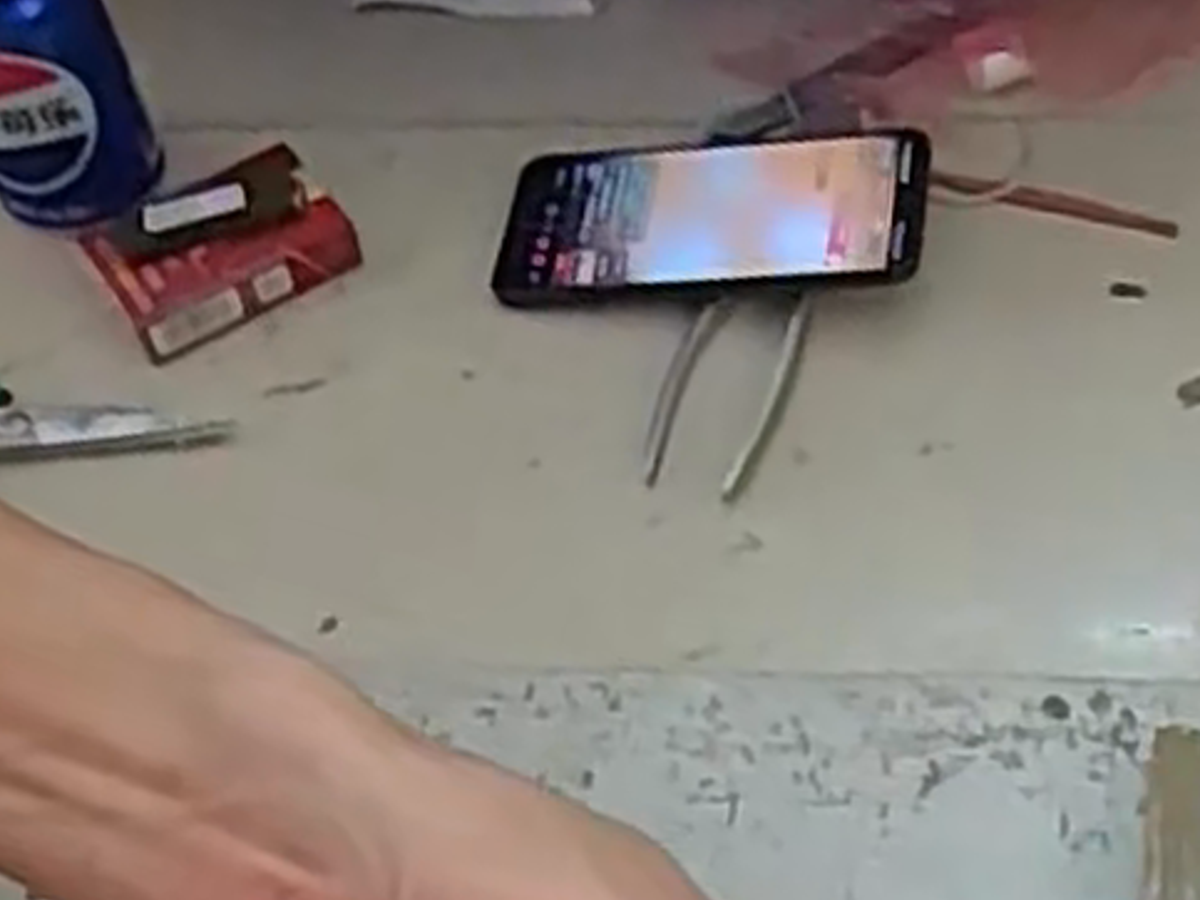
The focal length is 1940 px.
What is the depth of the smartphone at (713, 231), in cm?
73.1
